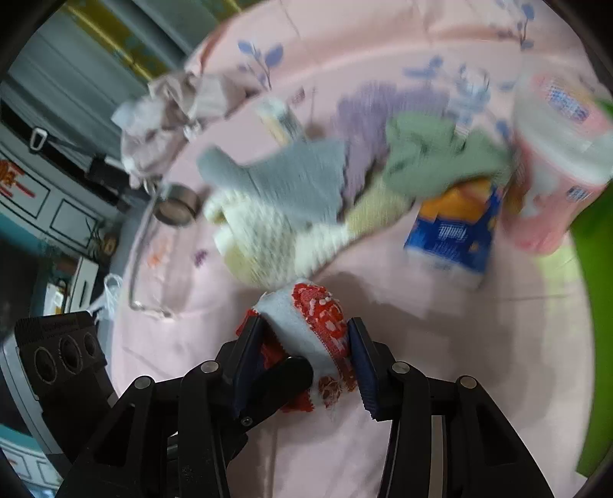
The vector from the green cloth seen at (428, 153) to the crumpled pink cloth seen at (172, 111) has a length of 0.527 m.
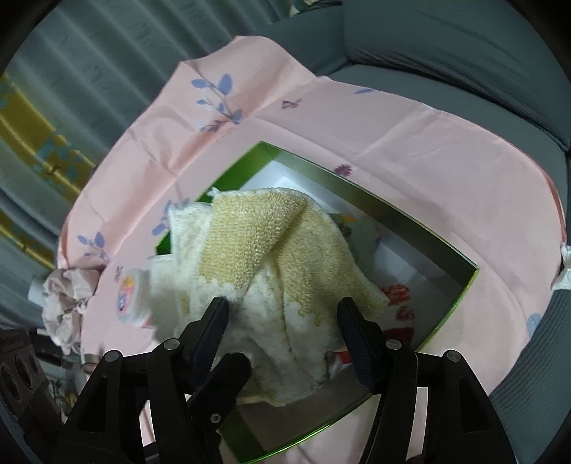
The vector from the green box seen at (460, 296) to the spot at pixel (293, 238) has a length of 0.099 m.
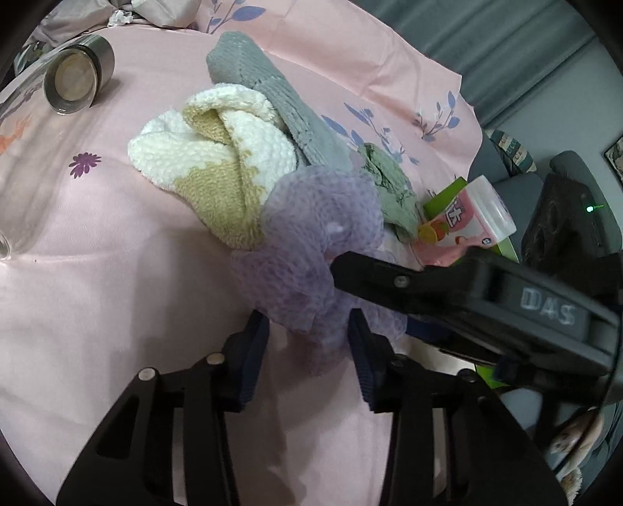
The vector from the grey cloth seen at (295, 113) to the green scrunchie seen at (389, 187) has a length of 0.116 m.
